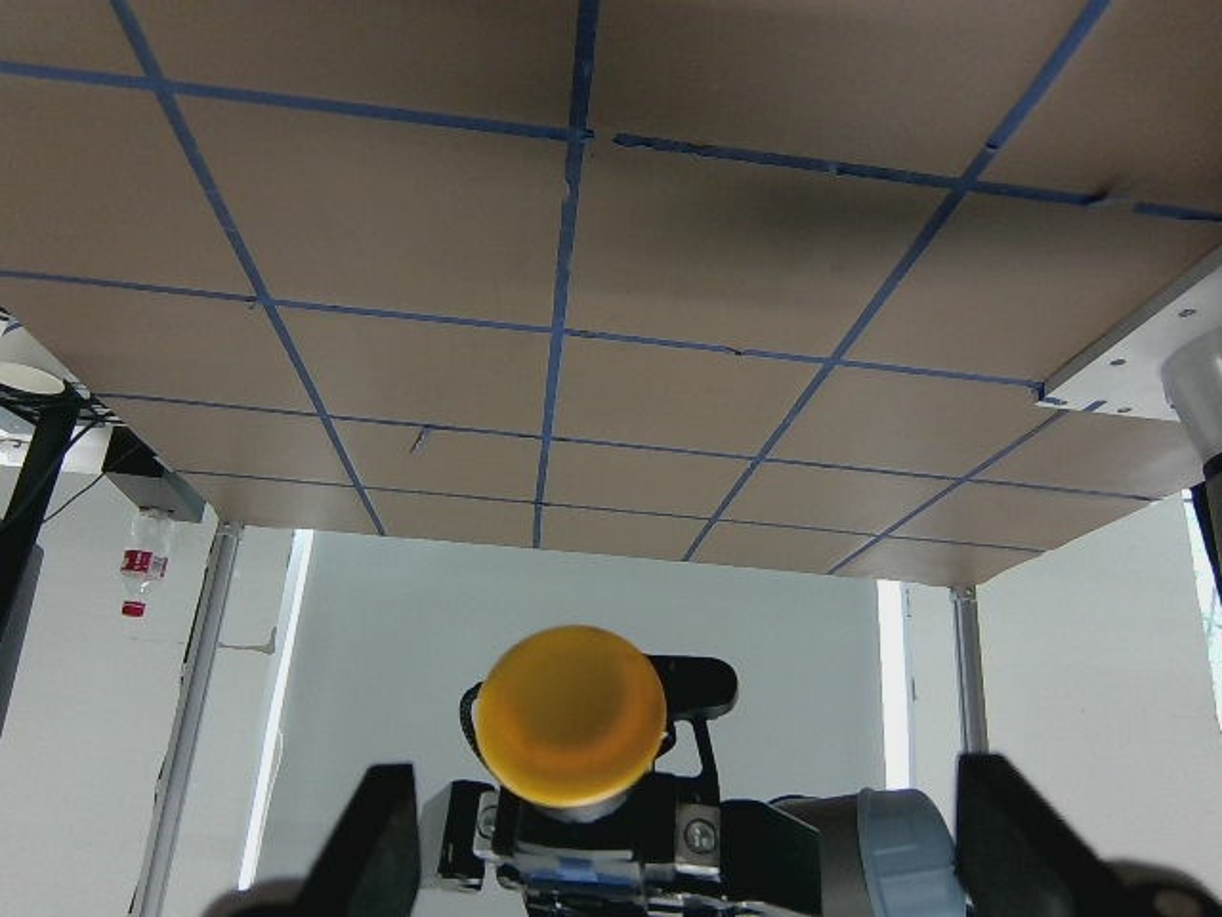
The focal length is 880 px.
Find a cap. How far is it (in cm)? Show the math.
Location: (569, 711)
Opposite edges: (476, 717), (665, 717)
Apparent size = 665 − 476 = 189 px
True size ≈ 4.0 cm
Depth = focal length × true size ÷ apparent size = 880 × 4.0 ÷ 189 = 18.6 cm
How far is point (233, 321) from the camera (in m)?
0.757
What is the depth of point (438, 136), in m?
0.527
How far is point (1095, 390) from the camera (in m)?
0.761
